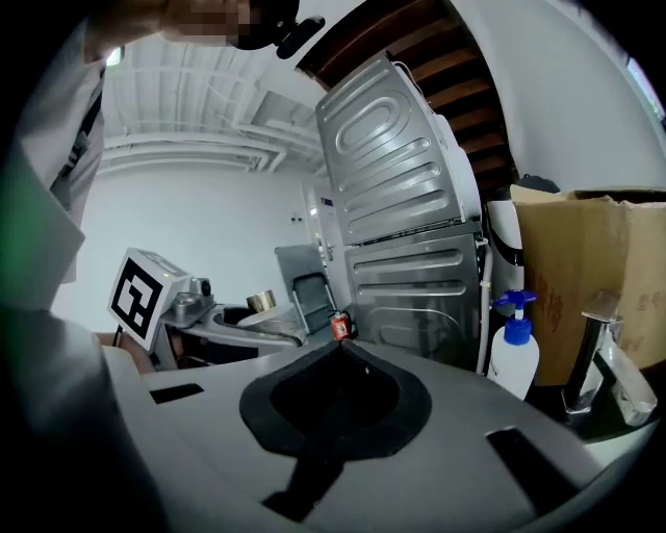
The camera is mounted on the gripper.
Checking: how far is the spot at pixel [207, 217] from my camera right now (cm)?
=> Close to 134.8 cm.
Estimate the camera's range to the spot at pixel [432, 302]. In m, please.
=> 0.459 m or so.
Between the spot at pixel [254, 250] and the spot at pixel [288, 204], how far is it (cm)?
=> Somewhere around 83.3 cm.
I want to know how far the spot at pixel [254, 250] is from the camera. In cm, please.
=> The spot at pixel [254, 250] sits about 168.3 cm away.
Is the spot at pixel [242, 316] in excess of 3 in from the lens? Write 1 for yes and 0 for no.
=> 1
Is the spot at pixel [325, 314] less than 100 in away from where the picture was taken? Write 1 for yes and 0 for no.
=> 1
